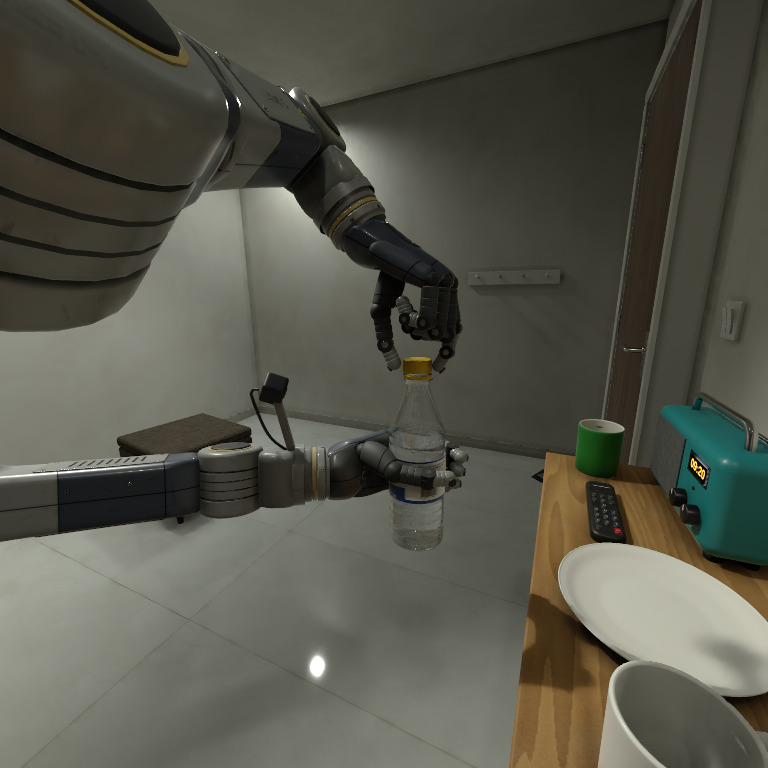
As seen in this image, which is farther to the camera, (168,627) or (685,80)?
(168,627)

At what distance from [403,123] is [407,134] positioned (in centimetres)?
8.0

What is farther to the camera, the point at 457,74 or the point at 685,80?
the point at 457,74

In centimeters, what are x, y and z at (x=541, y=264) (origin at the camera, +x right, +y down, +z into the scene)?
(104.8, -79.5, 249.3)

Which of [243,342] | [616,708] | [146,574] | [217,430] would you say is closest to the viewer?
[616,708]

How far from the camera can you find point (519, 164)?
7.935 feet

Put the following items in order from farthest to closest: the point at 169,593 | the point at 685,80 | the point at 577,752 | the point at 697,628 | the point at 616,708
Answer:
the point at 169,593, the point at 685,80, the point at 697,628, the point at 577,752, the point at 616,708

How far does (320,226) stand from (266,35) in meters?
2.527

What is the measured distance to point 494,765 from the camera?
987 mm

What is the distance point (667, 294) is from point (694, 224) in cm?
18.9

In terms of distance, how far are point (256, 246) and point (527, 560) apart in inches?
128.74

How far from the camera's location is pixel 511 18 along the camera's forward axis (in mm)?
1969

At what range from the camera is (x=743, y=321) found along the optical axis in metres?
0.820

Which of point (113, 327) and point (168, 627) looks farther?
point (113, 327)

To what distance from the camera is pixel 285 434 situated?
0.392 m

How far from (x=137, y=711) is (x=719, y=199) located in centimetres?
219.9

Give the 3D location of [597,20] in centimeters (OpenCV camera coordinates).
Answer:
(113.5, -193.3, 199.1)

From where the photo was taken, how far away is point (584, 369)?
8.278ft

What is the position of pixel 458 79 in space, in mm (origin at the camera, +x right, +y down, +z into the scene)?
(489, -1999, 2459)

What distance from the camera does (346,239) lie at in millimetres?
343

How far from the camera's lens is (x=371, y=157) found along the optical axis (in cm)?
281.7

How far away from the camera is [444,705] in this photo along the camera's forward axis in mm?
1131

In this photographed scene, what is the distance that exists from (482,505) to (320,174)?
2.142 metres
